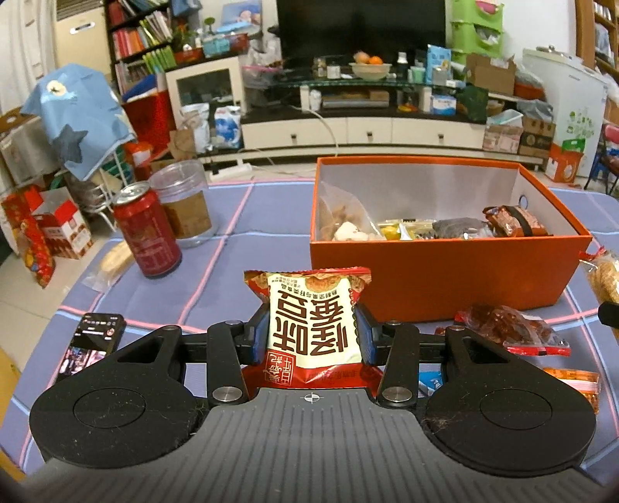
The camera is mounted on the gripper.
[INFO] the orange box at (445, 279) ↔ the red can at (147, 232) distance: 0.32 metres
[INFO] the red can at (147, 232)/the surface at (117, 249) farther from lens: the surface at (117, 249)
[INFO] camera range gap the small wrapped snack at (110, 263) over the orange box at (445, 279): 0.12 metres
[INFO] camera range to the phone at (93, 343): 0.24 metres
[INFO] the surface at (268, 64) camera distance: 1.41 metres
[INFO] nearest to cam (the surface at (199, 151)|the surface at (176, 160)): the surface at (176, 160)
